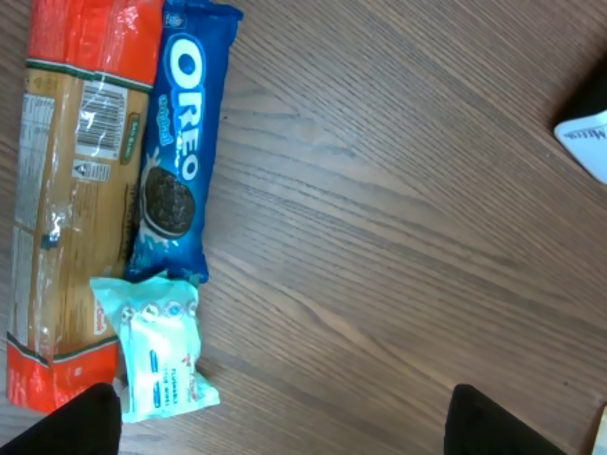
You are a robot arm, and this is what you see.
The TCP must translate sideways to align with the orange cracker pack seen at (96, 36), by 10 centimeters left.
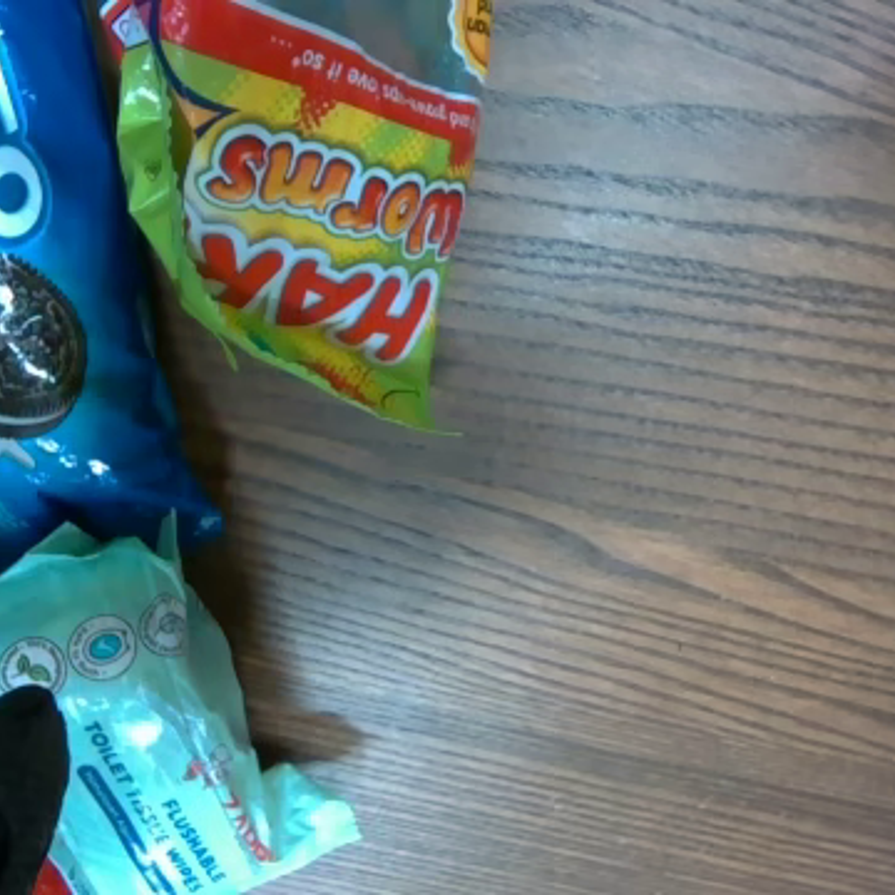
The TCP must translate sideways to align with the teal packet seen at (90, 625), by 8 centimeters left.
